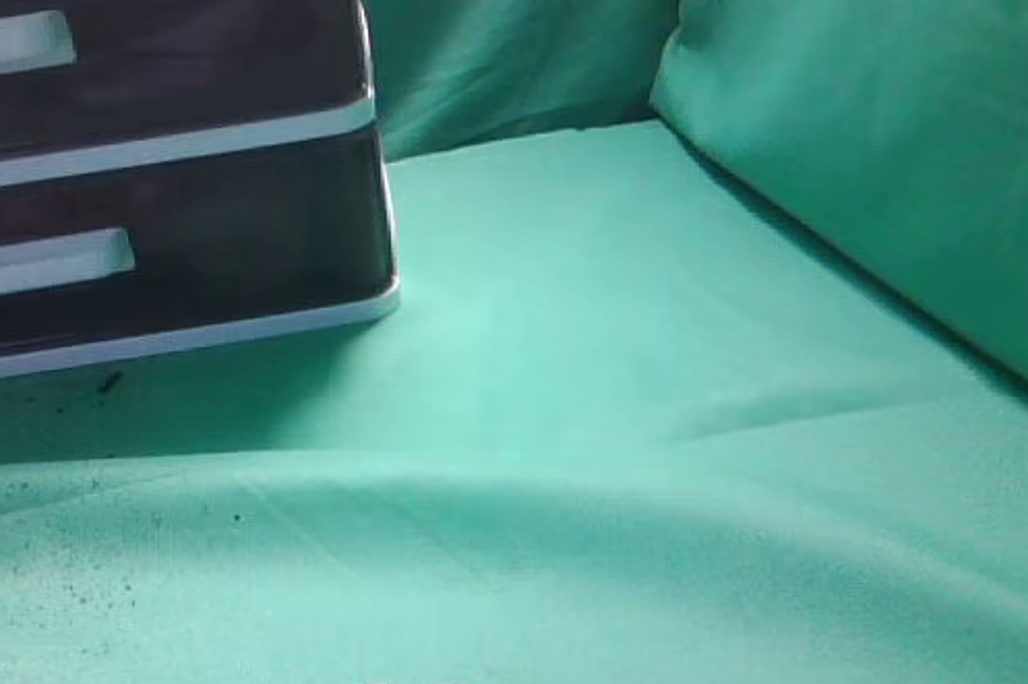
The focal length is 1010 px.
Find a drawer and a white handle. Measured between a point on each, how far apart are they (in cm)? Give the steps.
Drawer: pixel (193, 253), depth ≈ 47.9 cm
White handle: pixel (23, 42), depth ≈ 41.3 cm
Difference across the image ≈ 9.0 cm
Depth difference = 47.9 − 41.3 = 6.6 cm
Total distance = √(difference across the image² + depth difference²) = √(9.0² + 6.6²) = 11.2 cm
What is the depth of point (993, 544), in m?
0.33
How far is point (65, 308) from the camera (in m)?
0.49
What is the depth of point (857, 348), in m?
0.42
